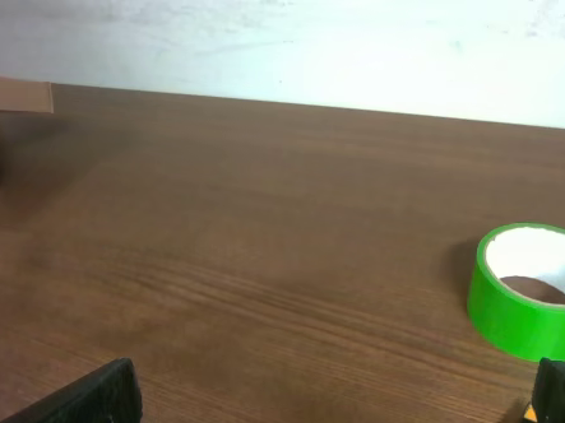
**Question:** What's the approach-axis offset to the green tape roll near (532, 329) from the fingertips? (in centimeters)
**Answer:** Something like 13.7 cm.

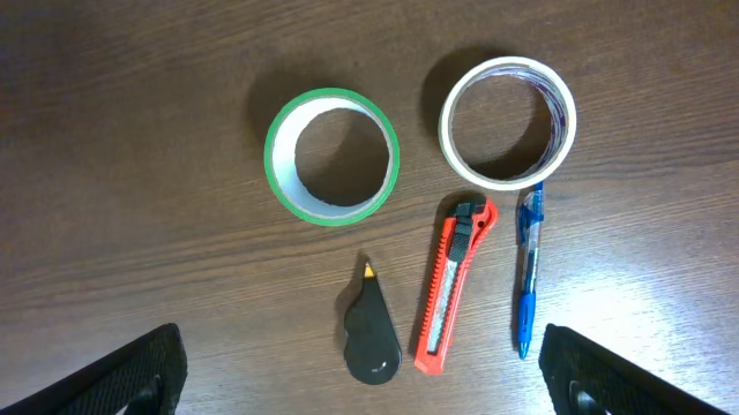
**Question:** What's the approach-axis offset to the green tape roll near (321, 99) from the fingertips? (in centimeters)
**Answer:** Something like 17.8 cm.

